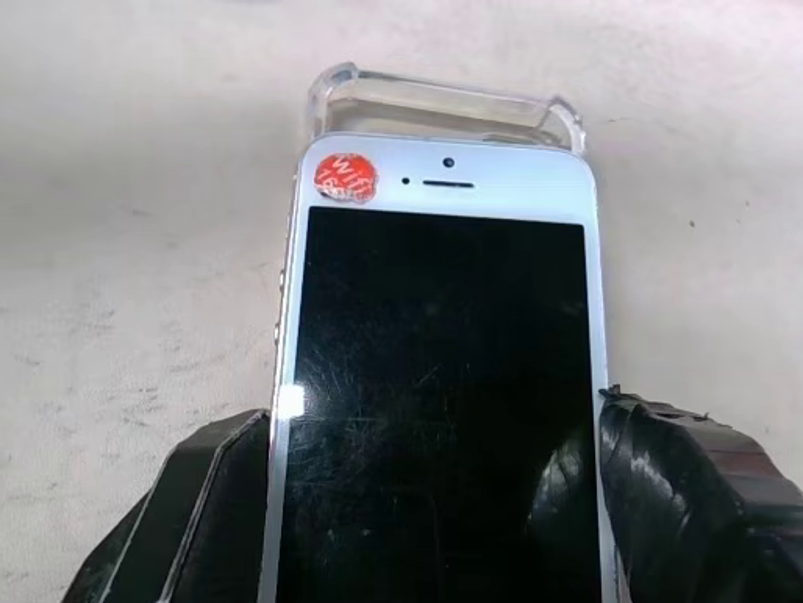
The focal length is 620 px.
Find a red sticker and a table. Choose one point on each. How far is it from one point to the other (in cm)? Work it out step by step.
Red sticker: at (344, 175), depth ≈ 11.1 cm
Table: at (72, 235), depth ≈ 11.4 cm
Gap in the image plane ≈ 5.2 cm
Depth gap = 11.4 - 11.1 = 0.3 cm
Distance = sqrt(gap in the image plane^2 + depth gap^2) = sqrt(5.2^2 + 0.3^2) = 5.2 cm
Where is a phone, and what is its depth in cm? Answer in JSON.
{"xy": [433, 470], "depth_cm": 9.7}
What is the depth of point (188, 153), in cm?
12.3
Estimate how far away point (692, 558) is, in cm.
7.0
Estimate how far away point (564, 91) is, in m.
0.142
